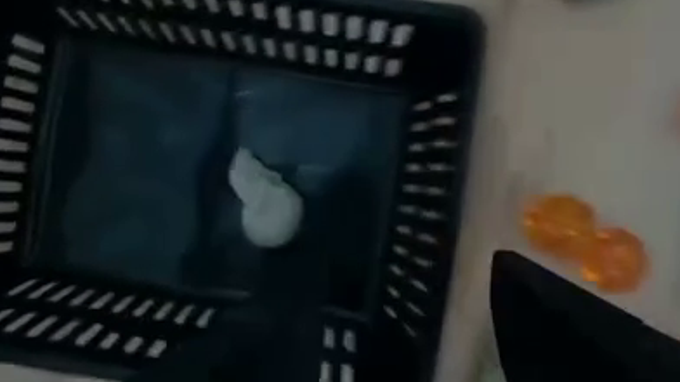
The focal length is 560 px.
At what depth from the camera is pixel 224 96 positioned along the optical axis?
0.674ft

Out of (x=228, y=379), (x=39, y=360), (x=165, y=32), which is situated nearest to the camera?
(x=228, y=379)

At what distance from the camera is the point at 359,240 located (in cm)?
20.5

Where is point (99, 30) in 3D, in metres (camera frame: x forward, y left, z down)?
(0.197, 0.084, -0.056)

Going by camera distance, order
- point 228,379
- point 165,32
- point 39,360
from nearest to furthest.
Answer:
point 228,379, point 39,360, point 165,32

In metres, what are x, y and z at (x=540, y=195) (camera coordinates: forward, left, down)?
(0.205, -0.073, 0.002)

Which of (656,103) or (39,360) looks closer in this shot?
(39,360)

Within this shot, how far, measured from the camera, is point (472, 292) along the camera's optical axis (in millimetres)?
205

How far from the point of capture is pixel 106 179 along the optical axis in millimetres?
206

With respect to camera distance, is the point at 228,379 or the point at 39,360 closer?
the point at 228,379

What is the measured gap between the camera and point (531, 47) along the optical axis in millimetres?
205

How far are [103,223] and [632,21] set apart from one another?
0.21 m

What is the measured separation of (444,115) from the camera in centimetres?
16.9

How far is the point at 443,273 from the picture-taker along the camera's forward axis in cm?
15.6

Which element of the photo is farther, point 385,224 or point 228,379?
point 385,224

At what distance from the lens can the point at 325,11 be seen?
16.1 centimetres

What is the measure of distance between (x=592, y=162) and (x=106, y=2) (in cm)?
17.5

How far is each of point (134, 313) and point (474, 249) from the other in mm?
119

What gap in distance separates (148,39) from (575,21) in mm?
154

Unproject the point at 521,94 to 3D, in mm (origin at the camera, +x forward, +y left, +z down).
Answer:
(205, -66, -35)

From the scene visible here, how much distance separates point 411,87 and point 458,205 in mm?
60

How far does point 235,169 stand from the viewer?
0.665 ft

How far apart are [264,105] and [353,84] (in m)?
0.03
